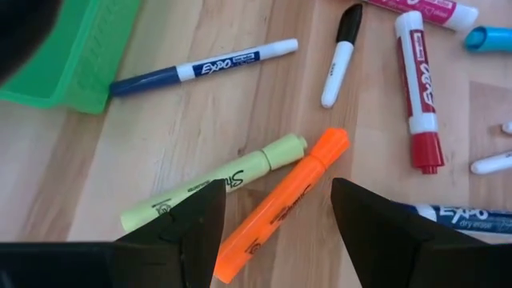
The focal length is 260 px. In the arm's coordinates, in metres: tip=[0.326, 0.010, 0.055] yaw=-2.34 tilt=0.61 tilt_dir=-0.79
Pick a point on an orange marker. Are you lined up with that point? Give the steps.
Orange marker: at (288, 198)
Going straight down, the gripper lands at: (273, 199)
Offset right in the image ~ 0.010 m
Offset up in the image ~ 0.000 m
Image right, in the arm's axes = (cos(yaw), sin(yaw)) = (cos(-2.34), sin(-2.34)) = (-0.696, -0.718)
Image up, in the arm's axes = (-sin(yaw), cos(yaw)) = (0.718, -0.696)
Move = offset right * image right + offset up * image up = 0.010 * (-0.696, -0.718) + 0.000 * (0.718, -0.696) = (-0.007, -0.007) m
New position = tip + move = (0.326, 0.010) + (-0.007, -0.007) = (0.319, 0.003) m
Length of the move = sqrt((-0.007)**2 + (-0.007)**2) = 0.010 m
Lined up (within 0.02 m)? 0.010 < 0.02, so yes
